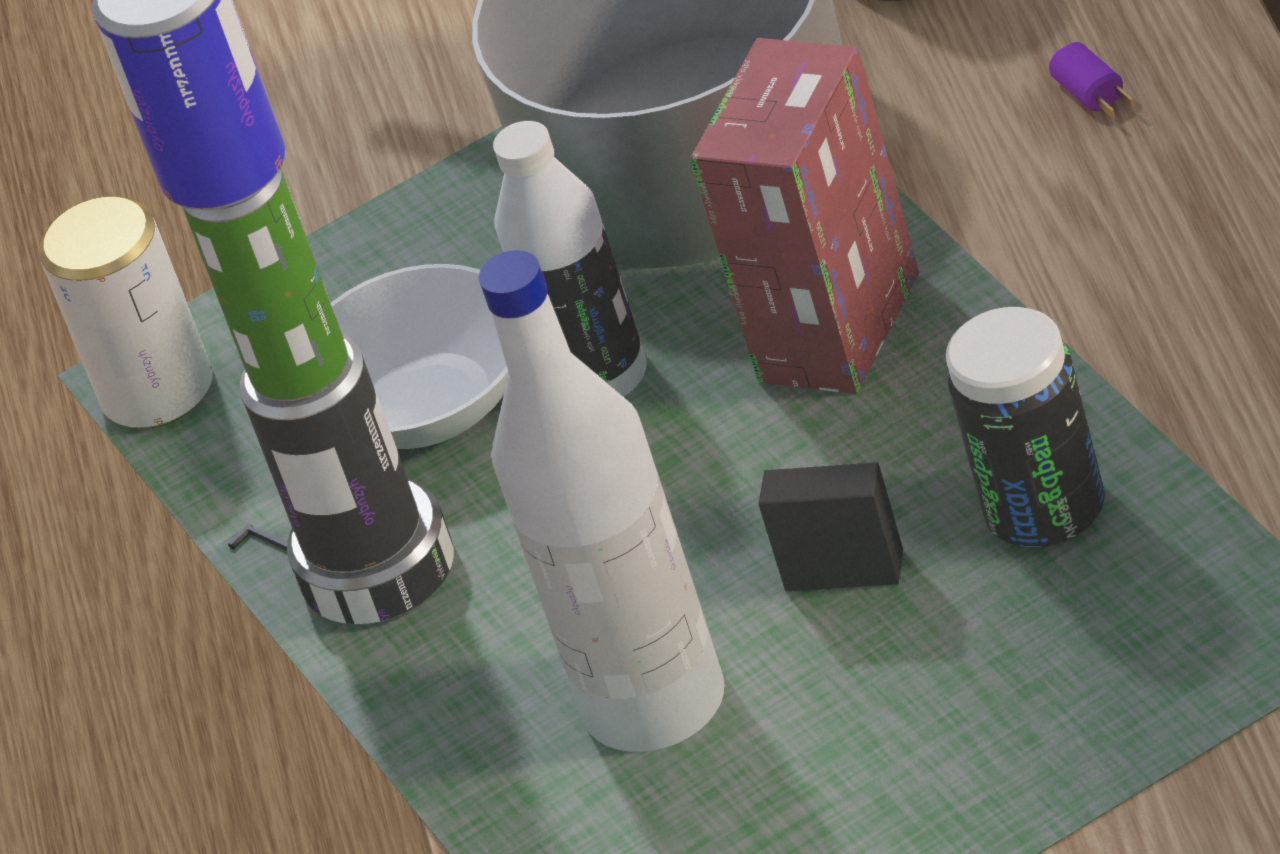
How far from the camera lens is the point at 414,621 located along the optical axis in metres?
3.03

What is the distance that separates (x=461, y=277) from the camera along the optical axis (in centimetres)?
316.0

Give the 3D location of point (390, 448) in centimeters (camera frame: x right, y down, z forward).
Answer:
(-13.0, 1.1, 298.5)

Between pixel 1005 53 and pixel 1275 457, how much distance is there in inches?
15.17

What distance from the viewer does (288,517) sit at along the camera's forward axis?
300.8 centimetres

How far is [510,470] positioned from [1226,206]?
514 millimetres

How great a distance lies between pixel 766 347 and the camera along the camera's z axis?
3075 mm

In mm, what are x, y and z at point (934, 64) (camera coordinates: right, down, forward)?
(168, -207, 3261)

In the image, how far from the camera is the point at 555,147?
3146 mm

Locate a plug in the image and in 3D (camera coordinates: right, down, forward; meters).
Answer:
(1088,78), at (0.250, -0.194, 3.187)

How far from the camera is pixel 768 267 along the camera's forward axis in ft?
9.93

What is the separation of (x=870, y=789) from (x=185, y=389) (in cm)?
52.4

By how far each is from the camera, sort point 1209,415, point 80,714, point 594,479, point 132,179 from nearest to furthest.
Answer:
point 594,479, point 1209,415, point 80,714, point 132,179

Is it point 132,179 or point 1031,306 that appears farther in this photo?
point 132,179

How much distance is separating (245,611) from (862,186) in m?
1.24

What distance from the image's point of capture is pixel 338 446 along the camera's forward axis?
2.95 meters

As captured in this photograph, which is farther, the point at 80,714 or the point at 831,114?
the point at 80,714

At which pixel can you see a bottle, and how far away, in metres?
(596, 530), 2.812 metres

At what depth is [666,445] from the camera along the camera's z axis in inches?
121.29
